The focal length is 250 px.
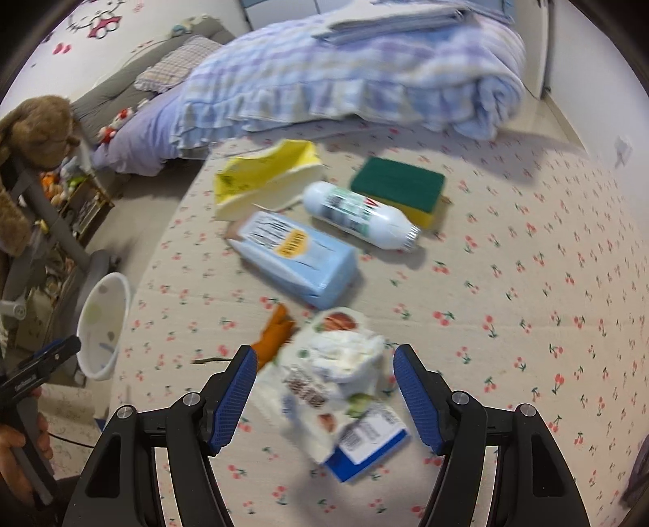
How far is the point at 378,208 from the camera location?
0.200 m

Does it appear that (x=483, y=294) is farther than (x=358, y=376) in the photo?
Yes

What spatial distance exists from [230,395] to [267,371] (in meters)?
0.090

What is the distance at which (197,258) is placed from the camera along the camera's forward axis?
26.9 cm

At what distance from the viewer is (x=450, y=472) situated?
1.72 inches

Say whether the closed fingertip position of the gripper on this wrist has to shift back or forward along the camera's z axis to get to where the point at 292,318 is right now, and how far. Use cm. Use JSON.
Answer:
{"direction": "forward", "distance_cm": 8.2}

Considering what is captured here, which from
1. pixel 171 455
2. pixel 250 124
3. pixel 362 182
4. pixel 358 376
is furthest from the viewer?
pixel 250 124

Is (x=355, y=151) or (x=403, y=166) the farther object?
(x=355, y=151)

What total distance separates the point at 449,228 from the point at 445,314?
0.288ft

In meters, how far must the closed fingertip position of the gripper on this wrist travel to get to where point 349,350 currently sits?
0.019

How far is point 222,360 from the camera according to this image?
20.7 centimetres

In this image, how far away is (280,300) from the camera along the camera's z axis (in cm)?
22.2

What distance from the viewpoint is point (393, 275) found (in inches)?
8.27

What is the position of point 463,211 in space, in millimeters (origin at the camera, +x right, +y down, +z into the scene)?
(140, -76, 223)

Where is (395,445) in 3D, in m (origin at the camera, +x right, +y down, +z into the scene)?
(0.044, 0.103, 0.133)

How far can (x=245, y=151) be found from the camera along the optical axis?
350mm

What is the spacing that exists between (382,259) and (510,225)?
0.480ft

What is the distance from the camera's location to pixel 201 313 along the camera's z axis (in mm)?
234

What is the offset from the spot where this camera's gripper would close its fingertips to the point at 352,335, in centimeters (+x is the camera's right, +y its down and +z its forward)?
(1.4, -0.6, 1.9)

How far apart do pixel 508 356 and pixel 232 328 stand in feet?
0.795

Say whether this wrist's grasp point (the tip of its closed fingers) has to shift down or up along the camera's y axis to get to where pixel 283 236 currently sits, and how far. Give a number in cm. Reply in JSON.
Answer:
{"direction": "up", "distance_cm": 7.8}

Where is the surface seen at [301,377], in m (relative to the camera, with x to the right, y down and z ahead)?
(-0.016, 0.059, 0.151)

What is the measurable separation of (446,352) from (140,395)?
1.025 feet

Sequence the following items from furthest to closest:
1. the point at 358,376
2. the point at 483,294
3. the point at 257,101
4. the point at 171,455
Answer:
the point at 257,101
the point at 483,294
the point at 358,376
the point at 171,455

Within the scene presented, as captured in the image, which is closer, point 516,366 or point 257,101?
point 516,366

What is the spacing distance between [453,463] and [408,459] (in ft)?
0.418

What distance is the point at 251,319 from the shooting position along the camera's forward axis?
219 millimetres
